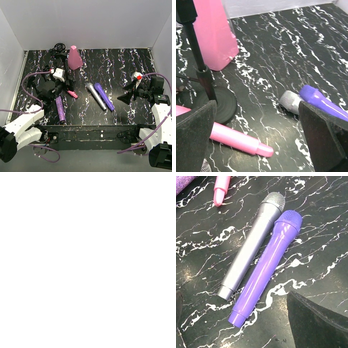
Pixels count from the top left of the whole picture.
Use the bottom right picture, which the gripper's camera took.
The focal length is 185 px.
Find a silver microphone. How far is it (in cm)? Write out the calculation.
Location: (252, 248)
Edge pixels: (219, 296), (279, 193)
Size in the image = √((279 − 219)² + (296 − 193)²) = 119 px
Real size ≈ 23.0 cm
Depth = focal length × real size ÷ size in the image = 185 × 23.0 ÷ 119 = 35.8 cm
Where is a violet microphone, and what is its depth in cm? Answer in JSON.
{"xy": [268, 267], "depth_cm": 32.1}
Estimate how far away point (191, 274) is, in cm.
38.6
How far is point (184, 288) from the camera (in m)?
0.378
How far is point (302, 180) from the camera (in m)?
0.414
